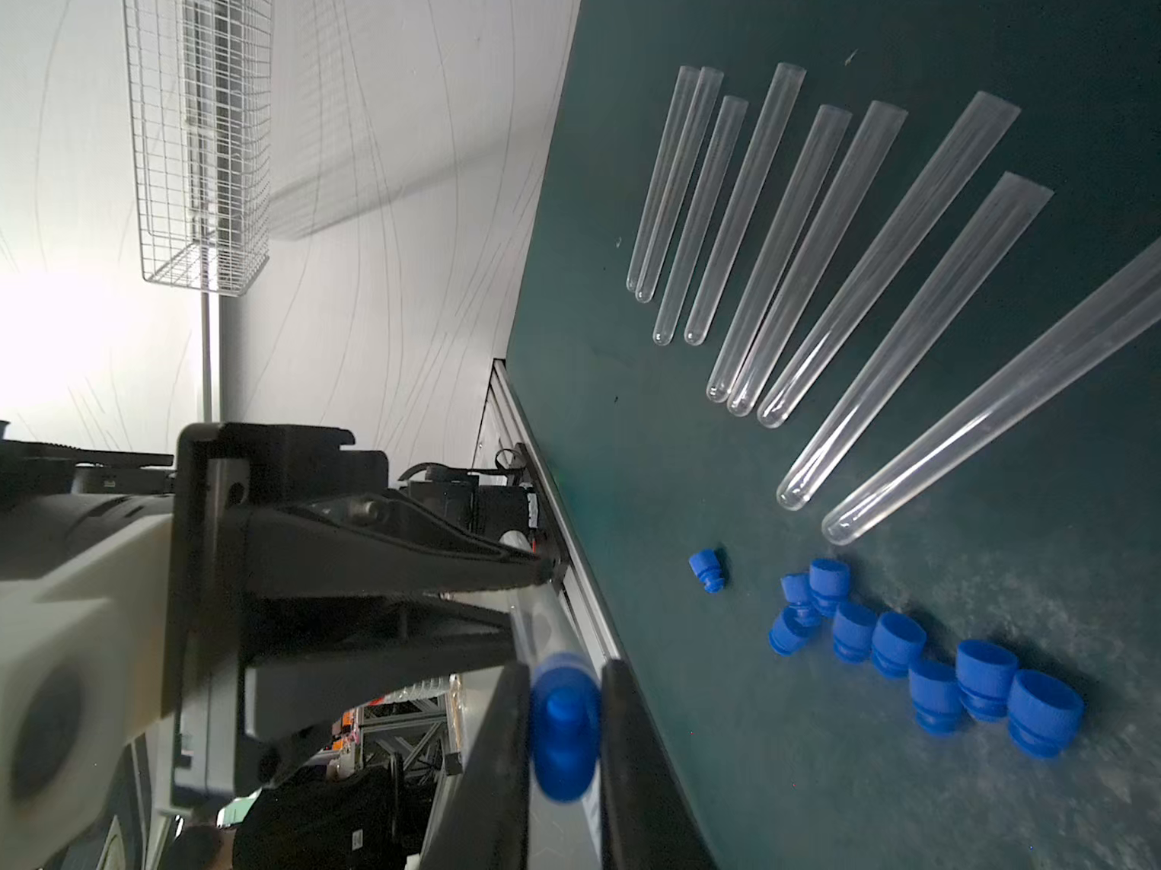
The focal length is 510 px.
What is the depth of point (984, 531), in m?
0.180
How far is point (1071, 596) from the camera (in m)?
0.158
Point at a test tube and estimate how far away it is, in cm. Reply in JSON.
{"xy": [1015, 202], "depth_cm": 18.1}
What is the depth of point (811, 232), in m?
0.260
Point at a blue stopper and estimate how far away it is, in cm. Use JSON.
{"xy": [1045, 706], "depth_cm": 15.0}
